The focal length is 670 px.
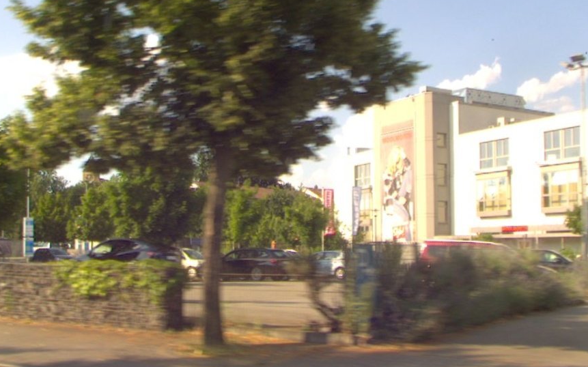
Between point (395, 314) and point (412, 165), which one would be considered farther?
point (412, 165)

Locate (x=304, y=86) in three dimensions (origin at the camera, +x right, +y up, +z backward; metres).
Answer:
(0.10, 1.12, -8.18)

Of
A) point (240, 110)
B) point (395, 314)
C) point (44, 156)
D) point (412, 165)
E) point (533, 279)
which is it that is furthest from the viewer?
point (412, 165)

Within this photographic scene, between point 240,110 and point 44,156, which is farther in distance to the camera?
point 44,156

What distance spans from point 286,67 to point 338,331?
3.25 meters

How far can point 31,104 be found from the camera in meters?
9.18

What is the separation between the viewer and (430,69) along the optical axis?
969cm

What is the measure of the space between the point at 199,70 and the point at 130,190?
67.3 feet

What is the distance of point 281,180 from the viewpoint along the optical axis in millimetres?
10549

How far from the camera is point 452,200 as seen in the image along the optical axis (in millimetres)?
65713

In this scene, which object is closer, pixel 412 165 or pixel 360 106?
pixel 360 106

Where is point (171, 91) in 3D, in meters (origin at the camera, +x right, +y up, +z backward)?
(-1.49, 1.06, -8.02)

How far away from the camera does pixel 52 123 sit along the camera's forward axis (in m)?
8.46

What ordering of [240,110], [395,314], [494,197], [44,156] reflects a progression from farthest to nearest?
[494,197], [395,314], [44,156], [240,110]

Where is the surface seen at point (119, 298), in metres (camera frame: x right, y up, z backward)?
(-2.51, -1.58, -9.35)

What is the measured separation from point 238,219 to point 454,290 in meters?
23.8

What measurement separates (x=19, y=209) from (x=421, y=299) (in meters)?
17.0

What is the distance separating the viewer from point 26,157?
8.96 meters

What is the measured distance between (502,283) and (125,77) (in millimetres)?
8139

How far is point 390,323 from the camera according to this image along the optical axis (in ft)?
29.6

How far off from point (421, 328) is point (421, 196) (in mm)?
57518

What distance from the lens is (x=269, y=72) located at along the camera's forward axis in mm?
7802

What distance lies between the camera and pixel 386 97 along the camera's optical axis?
9419 mm
